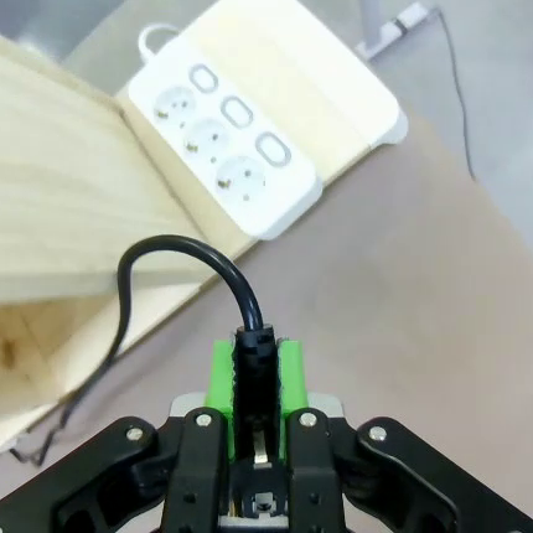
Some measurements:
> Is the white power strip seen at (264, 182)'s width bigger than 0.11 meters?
No.
